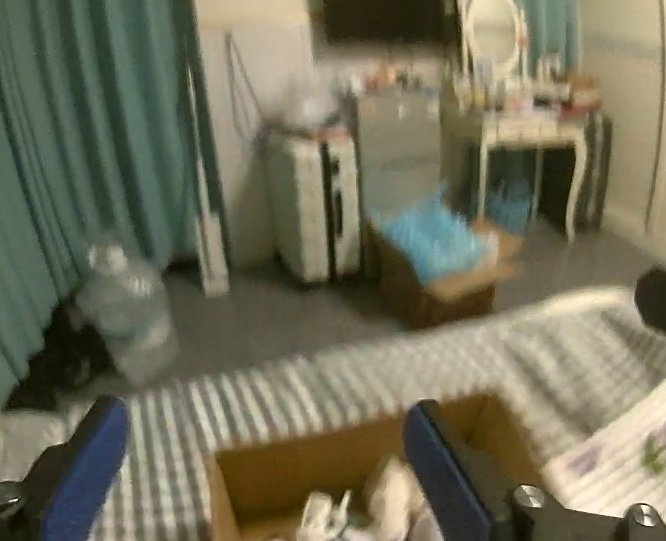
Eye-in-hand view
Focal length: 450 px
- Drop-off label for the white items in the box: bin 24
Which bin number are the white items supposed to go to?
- Bin 24
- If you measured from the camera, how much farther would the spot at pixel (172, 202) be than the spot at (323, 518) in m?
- About 1.70 m.
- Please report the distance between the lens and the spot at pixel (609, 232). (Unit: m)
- About 2.33 m.
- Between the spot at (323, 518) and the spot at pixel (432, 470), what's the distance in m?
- About 0.22 m.
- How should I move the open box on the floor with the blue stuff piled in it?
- Support it from underneath with both hands and keep it level so nothing spills out of the top.
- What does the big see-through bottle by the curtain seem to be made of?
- Clear plastic
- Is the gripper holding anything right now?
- No, its jaws are open and don't appear to be gripping anything.
